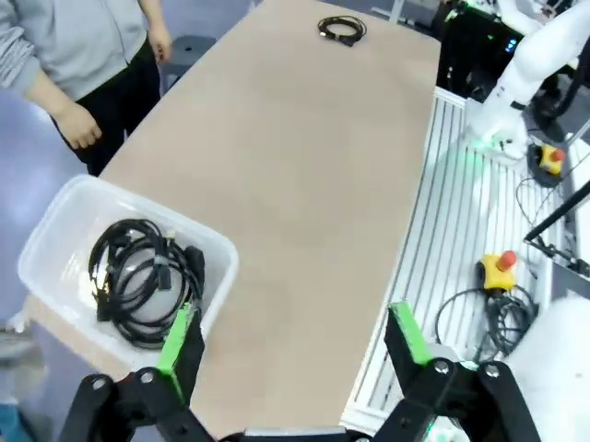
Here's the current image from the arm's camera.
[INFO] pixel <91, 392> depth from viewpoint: 3 inches.
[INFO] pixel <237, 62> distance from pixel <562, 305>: 33 inches.
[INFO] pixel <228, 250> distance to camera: 17 inches.
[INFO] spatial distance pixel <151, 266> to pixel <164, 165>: 9 inches.
